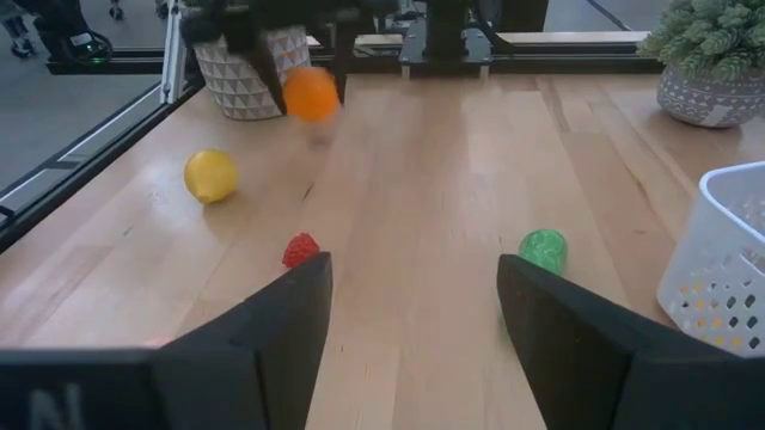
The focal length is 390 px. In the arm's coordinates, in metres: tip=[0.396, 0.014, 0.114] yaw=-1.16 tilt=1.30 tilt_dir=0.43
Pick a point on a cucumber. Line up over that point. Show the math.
Cucumber: pixel (543, 250)
Where the gripper would land: below the image
Gap right in the image ≈ 0.088 m
Gap up in the image ≈ 0.110 m
Image right, in the arm's axes = (cos(yaw), sin(yaw)) = (cos(-1.16), sin(-1.16)) = (0.399, -0.917)
Image up, in the arm's axes = (-sin(yaw), cos(yaw)) = (0.917, 0.399)
Move = gap right × image right + gap up × image up = 0.088 × (0.399, -0.917) + 0.110 × (0.917, 0.399) = (0.136, -0.037) m
Goal = tip + move = (0.396, 0.014) + (0.136, -0.037) = (0.532, -0.023) m
Length of the move = √(0.136² + (-0.037)²) = 0.141 m
Already lined up (within 0.02 m)? 0.141 ≥ 0.02, so no
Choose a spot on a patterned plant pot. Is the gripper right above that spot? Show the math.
Patterned plant pot: pixel (710, 103)
Where the gripper would land: below the image
Gap right in the image ≈ 0.305 m
Gap up in the image ≈ 0.287 m
Image right, in the arm's axes = (cos(yaw), sin(yaw)) = (cos(-1.16), sin(-1.16)) = (0.399, -0.917)
Image up, in the arm's axes = (-sin(yaw), cos(yaw)) = (0.917, 0.399)
Move = gap right × image right + gap up × image up = 0.305 × (0.399, -0.917) + 0.287 × (0.917, 0.399) = (0.385, -0.165) m
Goal = tip + move = (0.396, 0.014) + (0.385, -0.165) = (0.781, -0.151) m
Length of the move = √(0.385² + (-0.165)²) = 0.419 m
Lined up (within 0.02 m)? 0.419 ≥ 0.02, so no
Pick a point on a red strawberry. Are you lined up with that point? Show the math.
Red strawberry: pixel (301, 246)
Where the gripper would land: below the image
Gap right in the image ≈ -0.073 m
Gap up in the image ≈ 0.131 m
Image right, in the arm's axes = (cos(yaw), sin(yaw)) = (cos(-1.16), sin(-1.16)) = (0.399, -0.917)
Image up, in the arm's axes = (-sin(yaw), cos(yaw)) = (0.917, 0.399)
Move = gap right × image right + gap up × image up = -0.073 × (0.399, -0.917) + 0.131 × (0.917, 0.399) = (0.091, 0.119) m
Goal = tip + move = (0.396, 0.014) + (0.091, 0.119) = (0.487, 0.133) m
Length of the move = √(0.091² + 0.119²) = 0.150 m
Lined up (within 0.02 m)? 0.150 ≥ 0.02, so no
